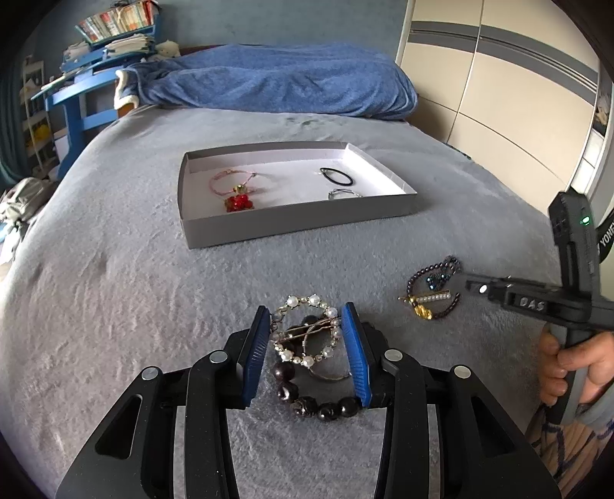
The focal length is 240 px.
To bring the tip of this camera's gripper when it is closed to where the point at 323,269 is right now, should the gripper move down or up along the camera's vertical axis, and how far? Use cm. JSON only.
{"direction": "up", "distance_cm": 2.0}

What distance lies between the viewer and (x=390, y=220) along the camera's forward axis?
29.6 centimetres

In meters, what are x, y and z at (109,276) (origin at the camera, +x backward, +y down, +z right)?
(-0.167, 0.022, -0.189)

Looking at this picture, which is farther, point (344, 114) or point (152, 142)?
point (344, 114)

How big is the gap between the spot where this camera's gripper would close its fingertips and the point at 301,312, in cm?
5.1

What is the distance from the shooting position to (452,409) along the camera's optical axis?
51 millimetres

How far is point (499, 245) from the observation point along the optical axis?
305mm

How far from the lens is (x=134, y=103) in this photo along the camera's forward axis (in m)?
0.600

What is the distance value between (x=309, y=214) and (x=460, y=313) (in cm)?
18.6

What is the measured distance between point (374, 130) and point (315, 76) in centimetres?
43.9

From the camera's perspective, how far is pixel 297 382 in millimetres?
140

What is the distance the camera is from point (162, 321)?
152mm

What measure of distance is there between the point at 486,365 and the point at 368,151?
0.507 meters

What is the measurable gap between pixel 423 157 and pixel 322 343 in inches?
24.88

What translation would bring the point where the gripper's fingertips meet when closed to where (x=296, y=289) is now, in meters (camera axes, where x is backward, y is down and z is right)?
(-0.066, -0.005, -0.009)

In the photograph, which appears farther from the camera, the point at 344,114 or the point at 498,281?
the point at 344,114

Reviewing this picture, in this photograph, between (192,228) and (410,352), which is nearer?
(410,352)

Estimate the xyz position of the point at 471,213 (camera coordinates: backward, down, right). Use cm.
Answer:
(-36.9, -7.6, 31.4)

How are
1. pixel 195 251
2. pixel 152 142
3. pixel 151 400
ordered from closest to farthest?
pixel 151 400
pixel 195 251
pixel 152 142

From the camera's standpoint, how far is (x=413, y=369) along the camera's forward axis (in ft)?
0.222

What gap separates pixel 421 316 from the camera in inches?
7.42

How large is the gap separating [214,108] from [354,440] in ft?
3.295

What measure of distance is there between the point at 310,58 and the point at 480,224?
1091 millimetres

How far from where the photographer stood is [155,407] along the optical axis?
5.0 cm

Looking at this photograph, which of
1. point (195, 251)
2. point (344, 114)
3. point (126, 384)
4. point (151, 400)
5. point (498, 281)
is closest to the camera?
point (151, 400)

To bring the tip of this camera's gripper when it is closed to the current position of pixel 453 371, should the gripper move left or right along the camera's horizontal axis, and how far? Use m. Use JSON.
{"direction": "right", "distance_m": 0.052}

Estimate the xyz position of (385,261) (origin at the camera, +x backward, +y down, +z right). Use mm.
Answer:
(-236, 9, 81)
